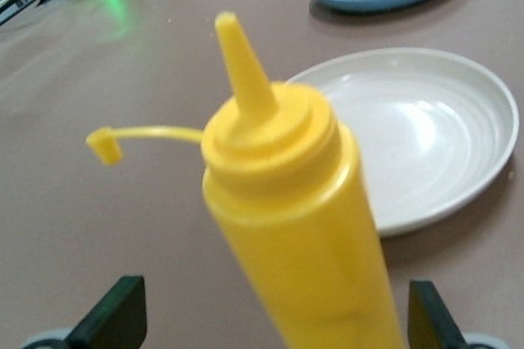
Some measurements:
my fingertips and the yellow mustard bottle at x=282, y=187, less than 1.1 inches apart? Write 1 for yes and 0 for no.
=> 0
